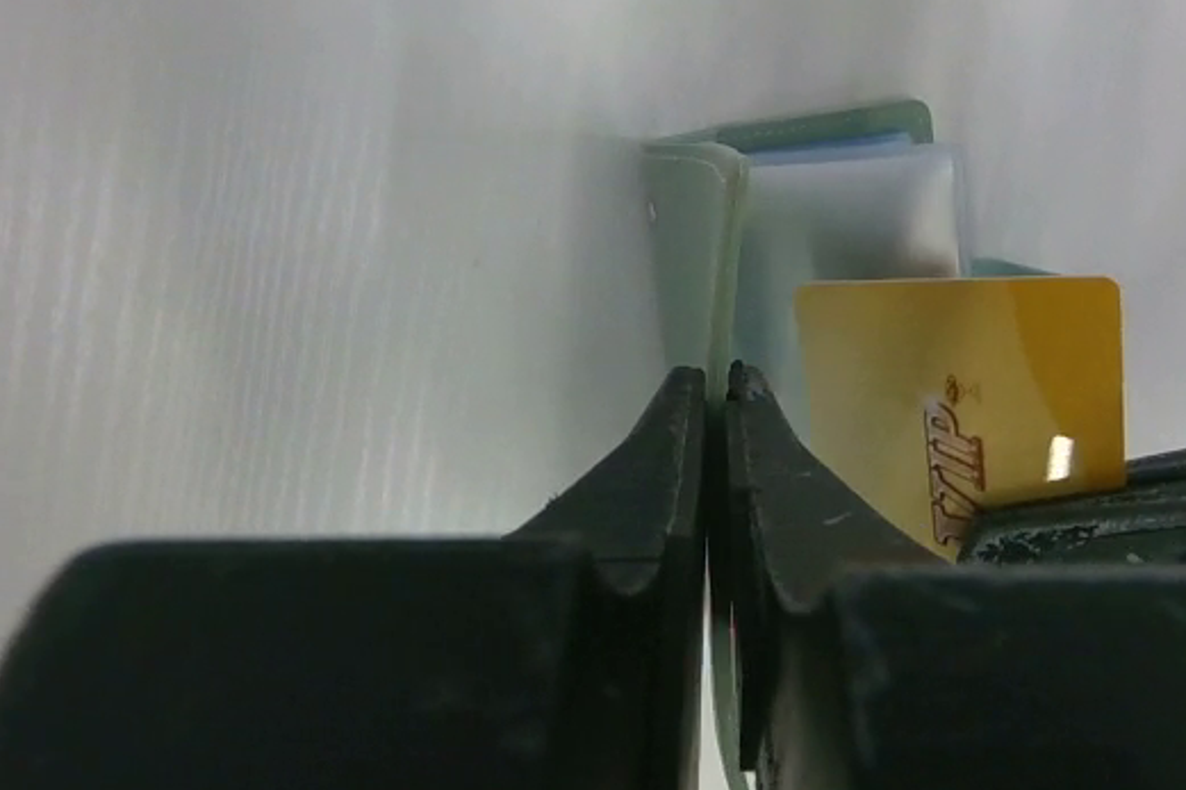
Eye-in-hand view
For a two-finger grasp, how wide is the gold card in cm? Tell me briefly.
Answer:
The true width of the gold card is 5.4 centimetres.
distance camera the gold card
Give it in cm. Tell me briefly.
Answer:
Relative to the camera, the gold card sits at a depth of 15.4 centimetres.
